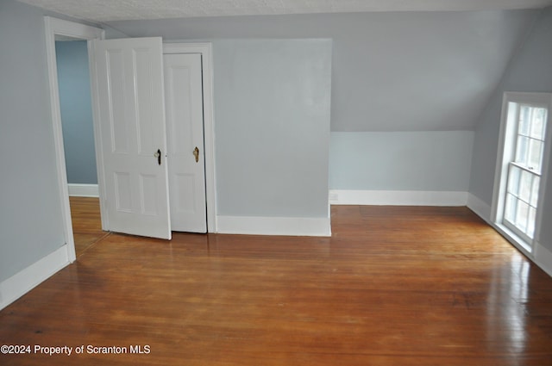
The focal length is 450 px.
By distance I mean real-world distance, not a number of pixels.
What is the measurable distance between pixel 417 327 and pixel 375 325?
29 centimetres

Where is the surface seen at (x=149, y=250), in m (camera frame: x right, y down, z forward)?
(-1.31, 0.70, 4.73)

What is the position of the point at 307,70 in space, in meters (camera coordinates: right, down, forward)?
(0.33, -1.20, 4.81)

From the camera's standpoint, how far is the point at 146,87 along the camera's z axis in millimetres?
4652

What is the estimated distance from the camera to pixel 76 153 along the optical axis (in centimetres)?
676

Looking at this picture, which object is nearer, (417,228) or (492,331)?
(492,331)

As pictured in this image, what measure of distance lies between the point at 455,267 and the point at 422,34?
7.78 feet

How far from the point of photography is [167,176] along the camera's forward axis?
4.86 m

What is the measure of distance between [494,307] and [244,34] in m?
3.44

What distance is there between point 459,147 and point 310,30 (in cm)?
283

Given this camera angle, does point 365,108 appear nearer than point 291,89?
No

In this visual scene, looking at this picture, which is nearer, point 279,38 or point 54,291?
point 54,291

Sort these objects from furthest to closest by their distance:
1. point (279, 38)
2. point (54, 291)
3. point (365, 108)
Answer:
1. point (365, 108)
2. point (279, 38)
3. point (54, 291)

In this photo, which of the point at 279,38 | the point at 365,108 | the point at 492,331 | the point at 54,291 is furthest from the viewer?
the point at 365,108

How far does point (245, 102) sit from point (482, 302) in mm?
3014

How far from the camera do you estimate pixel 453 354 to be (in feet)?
9.55

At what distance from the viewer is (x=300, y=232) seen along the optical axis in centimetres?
515

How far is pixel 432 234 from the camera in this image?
516 cm

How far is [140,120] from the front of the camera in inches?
187

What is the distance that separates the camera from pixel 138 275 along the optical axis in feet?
13.5

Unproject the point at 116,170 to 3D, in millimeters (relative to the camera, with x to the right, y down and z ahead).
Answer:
(-1745, -142, 4988)

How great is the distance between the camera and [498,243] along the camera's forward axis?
4859 mm

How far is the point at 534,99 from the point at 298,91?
2.32 m
